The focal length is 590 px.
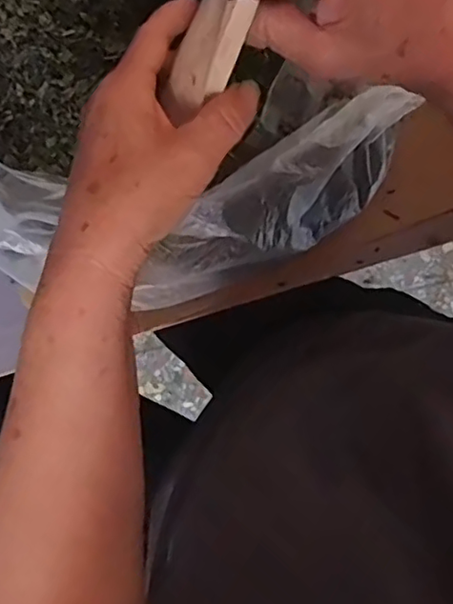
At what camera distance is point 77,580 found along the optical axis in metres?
0.249

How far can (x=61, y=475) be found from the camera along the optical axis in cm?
25.3

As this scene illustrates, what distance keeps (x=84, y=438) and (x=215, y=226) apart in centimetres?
13.0

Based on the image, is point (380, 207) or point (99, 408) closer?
point (99, 408)

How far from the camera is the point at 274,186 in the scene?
0.325 metres

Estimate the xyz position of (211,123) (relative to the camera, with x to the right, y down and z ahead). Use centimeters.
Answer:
(-0.7, -8.0, 25.6)

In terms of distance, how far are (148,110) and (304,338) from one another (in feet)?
0.891

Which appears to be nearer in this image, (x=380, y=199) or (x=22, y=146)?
(x=22, y=146)

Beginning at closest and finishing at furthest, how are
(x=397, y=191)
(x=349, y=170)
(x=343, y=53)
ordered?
(x=343, y=53)
(x=349, y=170)
(x=397, y=191)

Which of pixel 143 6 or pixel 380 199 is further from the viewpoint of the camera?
pixel 380 199

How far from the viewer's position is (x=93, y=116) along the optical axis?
25.8cm

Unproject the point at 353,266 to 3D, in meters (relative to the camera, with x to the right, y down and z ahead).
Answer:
(0.093, -0.029, 0.443)

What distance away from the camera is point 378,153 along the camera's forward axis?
392 mm

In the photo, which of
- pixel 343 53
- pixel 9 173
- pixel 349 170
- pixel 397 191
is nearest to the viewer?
pixel 343 53

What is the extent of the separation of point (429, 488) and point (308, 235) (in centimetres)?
20.5

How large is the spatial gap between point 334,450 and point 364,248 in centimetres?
22.3

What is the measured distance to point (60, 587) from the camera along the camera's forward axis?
0.808ft

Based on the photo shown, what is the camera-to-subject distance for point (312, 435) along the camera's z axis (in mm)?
270

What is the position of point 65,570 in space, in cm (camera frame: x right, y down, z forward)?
(-6.3, 10.1, 24.8)

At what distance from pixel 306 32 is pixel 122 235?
0.385 feet

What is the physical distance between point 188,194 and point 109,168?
3.6 cm

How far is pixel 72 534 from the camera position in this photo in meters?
0.251

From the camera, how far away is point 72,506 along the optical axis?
25.2cm
